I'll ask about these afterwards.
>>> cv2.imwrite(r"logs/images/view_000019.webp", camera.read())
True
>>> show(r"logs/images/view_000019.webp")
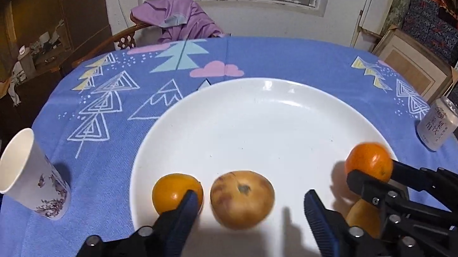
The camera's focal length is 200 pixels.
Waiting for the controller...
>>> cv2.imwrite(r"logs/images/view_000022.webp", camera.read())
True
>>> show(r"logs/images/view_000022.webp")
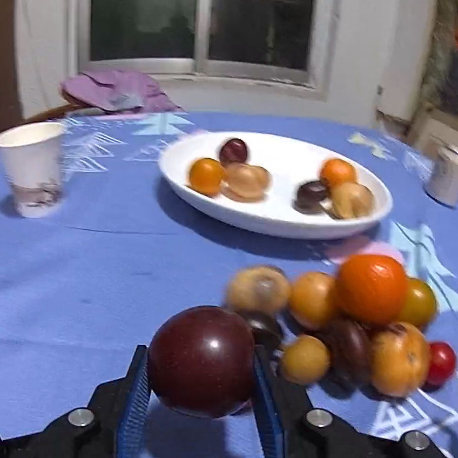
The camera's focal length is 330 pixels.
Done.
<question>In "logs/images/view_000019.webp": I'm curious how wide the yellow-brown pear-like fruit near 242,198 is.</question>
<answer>I'd estimate 1.8 inches.</answer>
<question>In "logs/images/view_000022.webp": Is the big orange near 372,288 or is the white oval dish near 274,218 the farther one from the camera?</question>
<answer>The white oval dish is deeper.</answer>
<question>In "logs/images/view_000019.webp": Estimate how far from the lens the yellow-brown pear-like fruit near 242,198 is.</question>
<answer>It's about 4.9 inches away.</answer>
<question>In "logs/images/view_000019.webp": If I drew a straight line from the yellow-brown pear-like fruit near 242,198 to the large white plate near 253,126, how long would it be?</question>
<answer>Roughly 4.2 inches in a straight line.</answer>
